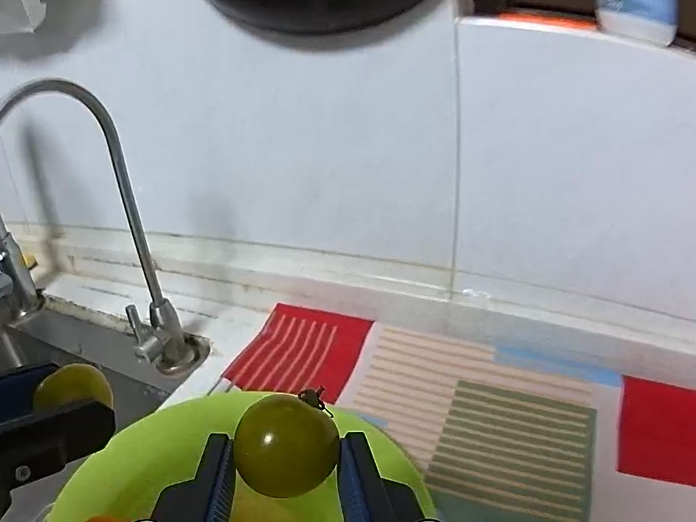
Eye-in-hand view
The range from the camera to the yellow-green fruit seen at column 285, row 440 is 112 mm.
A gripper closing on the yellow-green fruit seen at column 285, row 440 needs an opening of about 27 mm.
